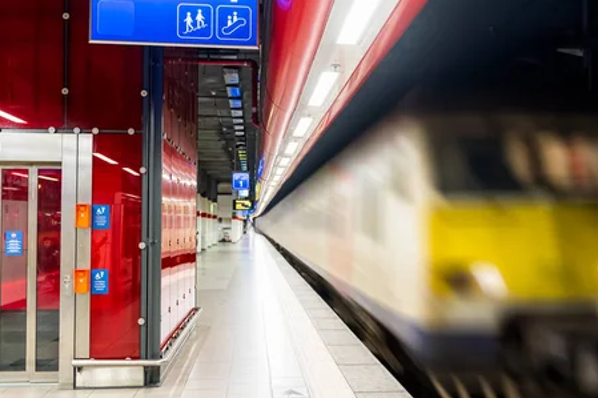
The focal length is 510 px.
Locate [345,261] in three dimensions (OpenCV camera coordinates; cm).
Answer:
(49, 65, 527)

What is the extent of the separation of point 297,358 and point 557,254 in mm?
2497

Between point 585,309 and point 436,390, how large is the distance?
105 cm

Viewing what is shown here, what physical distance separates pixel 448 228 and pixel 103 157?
260 cm

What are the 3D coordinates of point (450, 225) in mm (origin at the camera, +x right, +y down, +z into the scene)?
(860, 151, 2847)

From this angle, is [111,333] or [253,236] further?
[253,236]

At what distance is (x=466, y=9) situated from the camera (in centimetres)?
242

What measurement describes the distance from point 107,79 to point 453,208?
9.10 ft

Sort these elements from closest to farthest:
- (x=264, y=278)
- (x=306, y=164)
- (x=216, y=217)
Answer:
(x=306, y=164), (x=264, y=278), (x=216, y=217)

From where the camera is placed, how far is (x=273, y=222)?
931 inches

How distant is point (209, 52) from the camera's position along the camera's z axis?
529 centimetres

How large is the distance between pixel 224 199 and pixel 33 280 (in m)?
29.8

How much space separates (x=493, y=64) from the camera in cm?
341

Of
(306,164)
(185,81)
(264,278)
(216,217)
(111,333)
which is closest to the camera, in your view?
(111,333)

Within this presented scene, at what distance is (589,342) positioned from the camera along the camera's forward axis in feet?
9.53

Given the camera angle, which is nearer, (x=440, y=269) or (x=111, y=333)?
(x=440, y=269)

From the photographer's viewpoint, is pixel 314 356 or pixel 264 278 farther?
pixel 264 278

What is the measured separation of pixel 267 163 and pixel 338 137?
17.5 ft

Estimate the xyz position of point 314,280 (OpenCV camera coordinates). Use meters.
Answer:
(0.33, 1.65, 10.31)

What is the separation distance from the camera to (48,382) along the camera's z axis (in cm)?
397

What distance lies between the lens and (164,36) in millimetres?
3313

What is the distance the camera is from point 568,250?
2.91 metres

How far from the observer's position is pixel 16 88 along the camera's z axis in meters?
3.99
